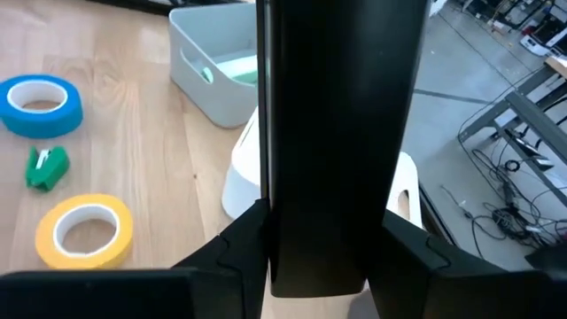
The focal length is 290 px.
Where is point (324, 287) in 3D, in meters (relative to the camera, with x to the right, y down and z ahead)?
(0.012, 0.039, 0.088)

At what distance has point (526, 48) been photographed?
4.606 metres

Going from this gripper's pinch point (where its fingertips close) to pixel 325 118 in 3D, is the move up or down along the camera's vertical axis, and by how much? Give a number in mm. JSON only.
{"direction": "up", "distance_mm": 28}

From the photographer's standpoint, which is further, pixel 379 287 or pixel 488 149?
pixel 488 149

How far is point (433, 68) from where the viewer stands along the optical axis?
3.314m

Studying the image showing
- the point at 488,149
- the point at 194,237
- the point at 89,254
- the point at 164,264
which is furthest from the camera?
the point at 488,149

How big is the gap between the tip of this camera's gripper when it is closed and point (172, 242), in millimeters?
195

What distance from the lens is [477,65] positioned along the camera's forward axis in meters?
4.033

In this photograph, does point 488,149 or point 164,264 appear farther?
point 488,149

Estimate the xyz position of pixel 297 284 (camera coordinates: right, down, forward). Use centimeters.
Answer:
(0.4, 3.7, 8.7)

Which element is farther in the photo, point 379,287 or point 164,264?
point 164,264

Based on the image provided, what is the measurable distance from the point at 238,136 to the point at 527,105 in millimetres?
2551

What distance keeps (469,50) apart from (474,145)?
2577mm

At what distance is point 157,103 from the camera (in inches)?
13.64

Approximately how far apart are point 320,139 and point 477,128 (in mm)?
2886

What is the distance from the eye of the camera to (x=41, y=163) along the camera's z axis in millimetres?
240

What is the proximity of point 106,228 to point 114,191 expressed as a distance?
0.037 m

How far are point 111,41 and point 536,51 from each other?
6.070 meters

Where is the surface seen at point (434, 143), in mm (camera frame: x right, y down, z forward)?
(1203, -141, 2305)

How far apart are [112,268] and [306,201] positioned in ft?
0.722

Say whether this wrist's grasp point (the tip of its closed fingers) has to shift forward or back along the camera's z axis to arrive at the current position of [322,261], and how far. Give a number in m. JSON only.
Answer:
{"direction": "back", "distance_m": 0.027}

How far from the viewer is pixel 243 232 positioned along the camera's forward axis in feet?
0.248

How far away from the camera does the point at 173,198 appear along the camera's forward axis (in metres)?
0.283

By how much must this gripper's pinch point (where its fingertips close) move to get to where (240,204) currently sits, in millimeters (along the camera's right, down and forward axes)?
(-52, 21, 158)

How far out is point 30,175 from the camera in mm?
232

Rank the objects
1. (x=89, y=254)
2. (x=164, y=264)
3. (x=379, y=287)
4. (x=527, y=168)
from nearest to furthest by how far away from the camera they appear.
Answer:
(x=379, y=287) < (x=89, y=254) < (x=164, y=264) < (x=527, y=168)

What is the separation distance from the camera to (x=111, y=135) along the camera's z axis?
297mm
